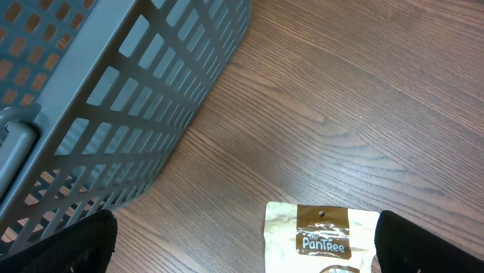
How far ahead of the fingertips, along the gripper's axis, is the grey plastic lattice basket at (113,64)?
7.6cm
So is the grey plastic lattice basket at (113,64) left of the fingers, or right of them?
Left
How far is the grey plastic lattice basket at (113,64) from the tool's pointing line, up or down, in the wrist camera image?
4.8cm up
